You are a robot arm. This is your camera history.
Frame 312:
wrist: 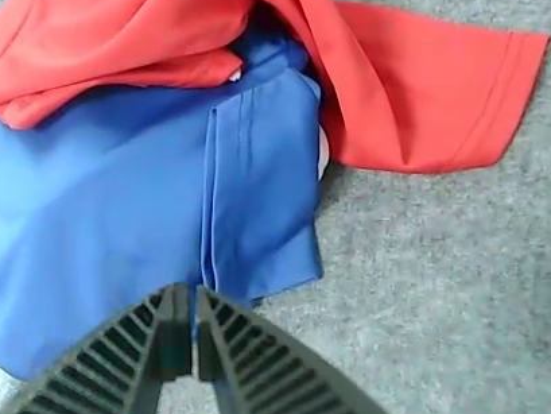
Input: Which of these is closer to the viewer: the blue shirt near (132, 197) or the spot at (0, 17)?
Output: The blue shirt near (132, 197).
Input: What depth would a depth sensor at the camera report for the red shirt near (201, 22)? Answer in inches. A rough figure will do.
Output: 12 inches.
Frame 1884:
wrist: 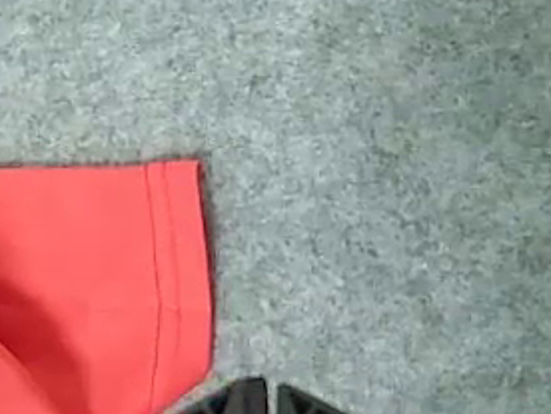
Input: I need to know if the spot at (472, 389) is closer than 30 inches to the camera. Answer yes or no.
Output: Yes.
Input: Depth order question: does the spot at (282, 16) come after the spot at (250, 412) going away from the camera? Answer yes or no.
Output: Yes.
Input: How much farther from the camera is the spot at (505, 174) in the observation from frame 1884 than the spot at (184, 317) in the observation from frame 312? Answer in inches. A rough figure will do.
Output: 7 inches.
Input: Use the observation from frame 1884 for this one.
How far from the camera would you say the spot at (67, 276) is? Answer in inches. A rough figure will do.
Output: 12 inches.
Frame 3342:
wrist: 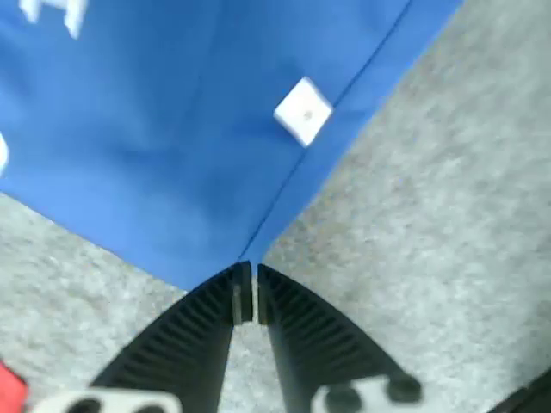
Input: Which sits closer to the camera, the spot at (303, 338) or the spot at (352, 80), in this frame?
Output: The spot at (303, 338).
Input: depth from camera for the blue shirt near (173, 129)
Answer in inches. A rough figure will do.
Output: 6 inches.
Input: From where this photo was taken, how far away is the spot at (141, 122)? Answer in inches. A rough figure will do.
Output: 6 inches.
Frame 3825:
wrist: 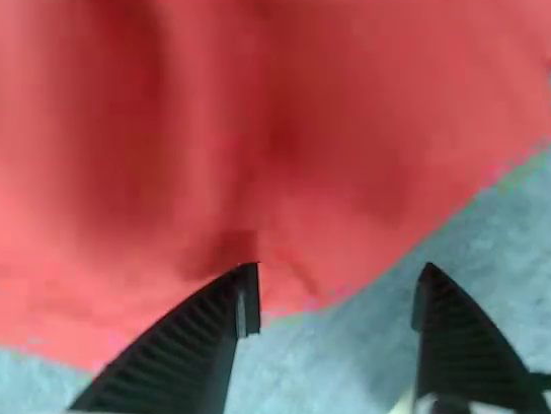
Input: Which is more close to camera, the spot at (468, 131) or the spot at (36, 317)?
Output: The spot at (468, 131).
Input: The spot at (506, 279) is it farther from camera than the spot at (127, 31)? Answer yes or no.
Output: Yes.
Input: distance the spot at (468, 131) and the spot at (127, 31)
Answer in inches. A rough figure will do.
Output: 4 inches.
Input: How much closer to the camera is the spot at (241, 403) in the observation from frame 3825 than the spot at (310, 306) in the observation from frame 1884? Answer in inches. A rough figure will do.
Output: 4 inches.
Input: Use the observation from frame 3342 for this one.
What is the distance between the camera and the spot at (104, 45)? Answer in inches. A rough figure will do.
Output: 5 inches.
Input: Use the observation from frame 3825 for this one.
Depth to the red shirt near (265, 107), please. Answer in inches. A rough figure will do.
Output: 6 inches.
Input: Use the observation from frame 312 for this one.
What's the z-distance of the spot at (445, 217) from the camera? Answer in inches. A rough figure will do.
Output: 12 inches.
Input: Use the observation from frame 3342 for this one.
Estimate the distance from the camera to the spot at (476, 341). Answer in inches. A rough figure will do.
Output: 8 inches.
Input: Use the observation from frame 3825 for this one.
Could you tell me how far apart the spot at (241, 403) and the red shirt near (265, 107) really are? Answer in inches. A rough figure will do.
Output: 5 inches.
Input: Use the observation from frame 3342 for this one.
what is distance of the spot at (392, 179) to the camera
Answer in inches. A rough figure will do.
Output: 7 inches.
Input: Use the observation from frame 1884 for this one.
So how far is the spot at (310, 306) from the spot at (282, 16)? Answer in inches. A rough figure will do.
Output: 4 inches.
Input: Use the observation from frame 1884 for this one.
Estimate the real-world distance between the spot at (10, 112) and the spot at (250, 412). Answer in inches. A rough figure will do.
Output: 9 inches.
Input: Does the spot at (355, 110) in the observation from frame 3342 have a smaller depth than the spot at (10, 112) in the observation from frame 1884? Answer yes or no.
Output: Yes.
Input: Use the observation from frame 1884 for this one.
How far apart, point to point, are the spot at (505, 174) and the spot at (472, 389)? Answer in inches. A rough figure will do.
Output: 3 inches.
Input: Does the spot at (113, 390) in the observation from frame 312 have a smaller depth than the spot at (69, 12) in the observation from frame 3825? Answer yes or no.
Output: Yes.
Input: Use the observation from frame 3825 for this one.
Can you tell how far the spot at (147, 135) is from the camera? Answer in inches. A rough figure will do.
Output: 5 inches.
